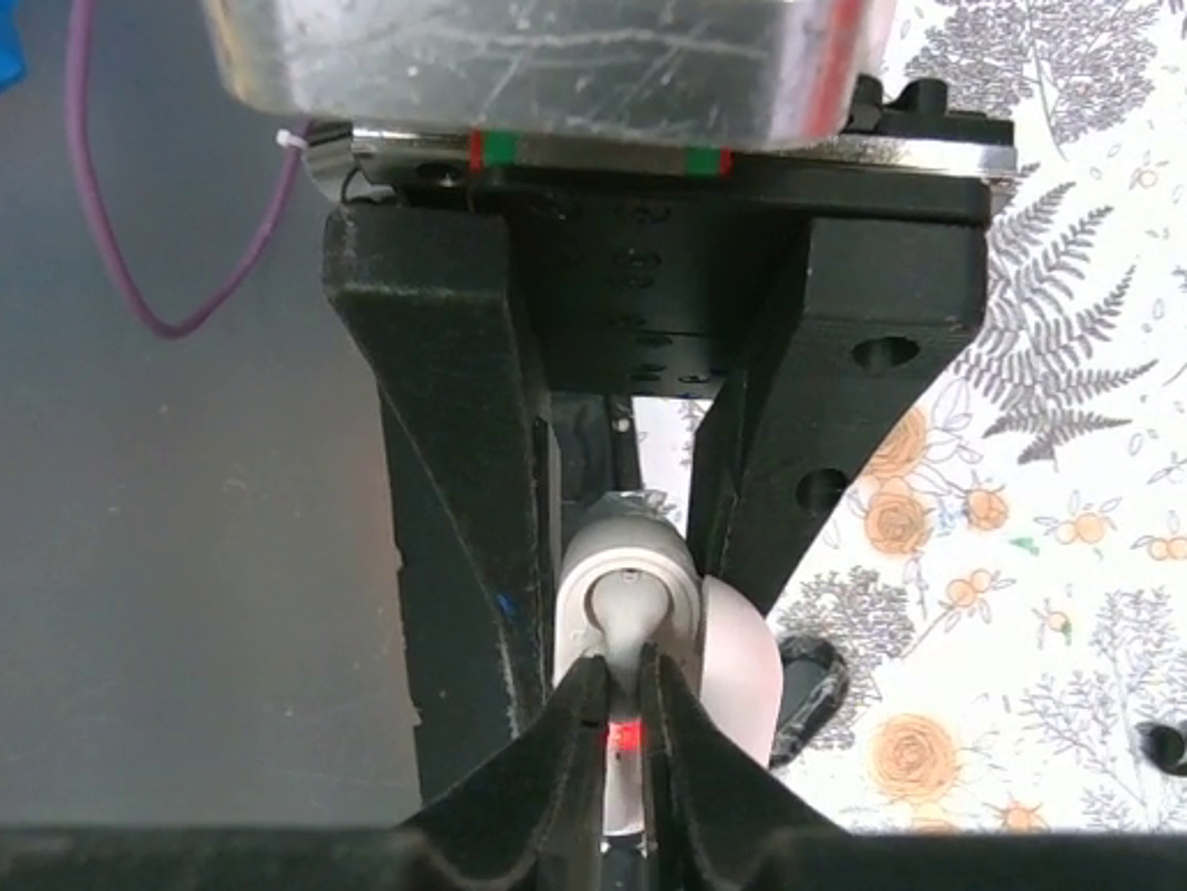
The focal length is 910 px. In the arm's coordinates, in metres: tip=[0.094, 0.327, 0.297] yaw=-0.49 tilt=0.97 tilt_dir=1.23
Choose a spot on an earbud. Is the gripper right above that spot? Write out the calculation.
Earbud: pixel (629, 603)
Going straight down, the gripper lands at: (767, 647)
Gap right in the image ~ 0.001 m
Gap up in the image ~ 0.012 m
Image right, in the arm's axes = (cos(yaw), sin(yaw)) = (cos(-0.49), sin(-0.49)) = (0.882, -0.471)
Image up, in the arm's axes = (-sin(yaw), cos(yaw)) = (0.471, 0.882)
Move = gap right * image right + gap up * image up = 0.001 * (0.882, -0.471) + 0.012 * (0.471, 0.882) = (0.007, 0.010) m
Goal = tip + move = (0.094, 0.327) + (0.007, 0.010) = (0.101, 0.337) m
Length of the move = sqrt(0.007**2 + 0.010**2) = 0.012 m
Lined up (within 0.02 m)? 0.012 < 0.02, so yes
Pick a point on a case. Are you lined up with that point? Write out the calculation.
Case: pixel (590, 573)
Going straight down, the gripper lands at: (767, 647)
Gap right in the image ~ -0.005 m
Gap up in the image ~ 0.016 m
Image right, in the arm's axes = (cos(yaw), sin(yaw)) = (cos(-0.49), sin(-0.49)) = (0.882, -0.471)
Image up, in the arm's axes = (-sin(yaw), cos(yaw)) = (0.471, 0.882)
Move = gap right * image right + gap up * image up = -0.005 * (0.882, -0.471) + 0.016 * (0.471, 0.882) = (0.003, 0.016) m
Goal = tip + move = (0.094, 0.327) + (0.003, 0.016) = (0.097, 0.343) m
Length of the move = sqrt(0.003**2 + 0.016**2) = 0.016 m
Lined up (within 0.02 m)? 0.016 < 0.02, so yes
